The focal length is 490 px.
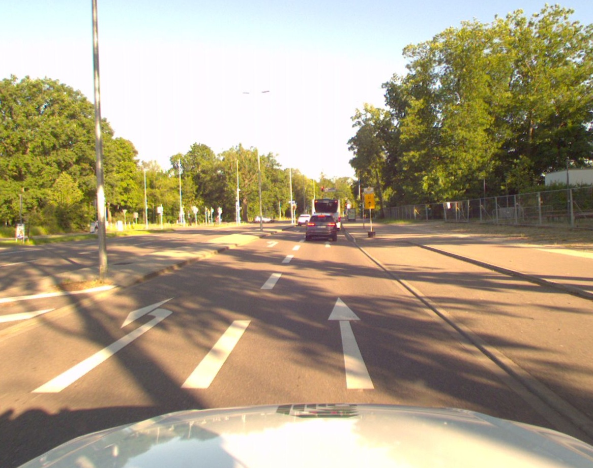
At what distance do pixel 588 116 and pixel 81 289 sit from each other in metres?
62.0

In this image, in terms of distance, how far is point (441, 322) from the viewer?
7.09 metres

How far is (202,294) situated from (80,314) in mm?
2388

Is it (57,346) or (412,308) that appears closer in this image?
(57,346)

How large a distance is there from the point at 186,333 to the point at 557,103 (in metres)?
57.6

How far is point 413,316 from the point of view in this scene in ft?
24.5

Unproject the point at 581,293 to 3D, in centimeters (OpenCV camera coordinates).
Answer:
(476, 98, 810)

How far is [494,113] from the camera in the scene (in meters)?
59.0

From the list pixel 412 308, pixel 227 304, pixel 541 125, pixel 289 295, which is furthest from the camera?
pixel 541 125

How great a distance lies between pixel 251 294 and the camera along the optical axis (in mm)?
9827

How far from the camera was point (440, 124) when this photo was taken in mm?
60329

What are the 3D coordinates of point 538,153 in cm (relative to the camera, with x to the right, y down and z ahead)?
(2961, -967, 5901)

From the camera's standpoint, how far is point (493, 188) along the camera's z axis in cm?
5559

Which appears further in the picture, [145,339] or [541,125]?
[541,125]

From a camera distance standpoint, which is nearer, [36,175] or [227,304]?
[227,304]

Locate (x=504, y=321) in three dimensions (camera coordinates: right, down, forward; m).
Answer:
(2.88, 1.19, 6.76)

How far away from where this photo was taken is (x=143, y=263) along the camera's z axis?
15.1m

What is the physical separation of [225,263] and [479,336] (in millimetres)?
11248

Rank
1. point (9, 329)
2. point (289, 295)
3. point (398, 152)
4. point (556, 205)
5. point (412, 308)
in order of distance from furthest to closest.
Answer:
point (398, 152), point (556, 205), point (289, 295), point (412, 308), point (9, 329)

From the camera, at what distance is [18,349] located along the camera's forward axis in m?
5.96

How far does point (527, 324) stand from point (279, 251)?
1579 cm

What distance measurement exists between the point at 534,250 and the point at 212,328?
12.0 meters

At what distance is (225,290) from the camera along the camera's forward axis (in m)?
10.5
